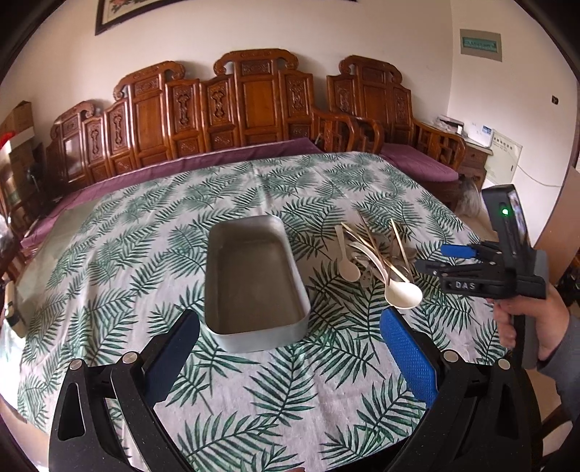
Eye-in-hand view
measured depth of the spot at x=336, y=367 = 23.4 cm
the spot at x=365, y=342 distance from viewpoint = 25.8 cm
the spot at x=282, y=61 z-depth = 103.0 cm
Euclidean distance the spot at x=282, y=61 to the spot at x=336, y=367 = 152.5 cm
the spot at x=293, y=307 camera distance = 30.2 cm
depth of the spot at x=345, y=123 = 92.0 cm
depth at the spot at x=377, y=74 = 113.4 cm
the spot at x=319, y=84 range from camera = 117.4 cm
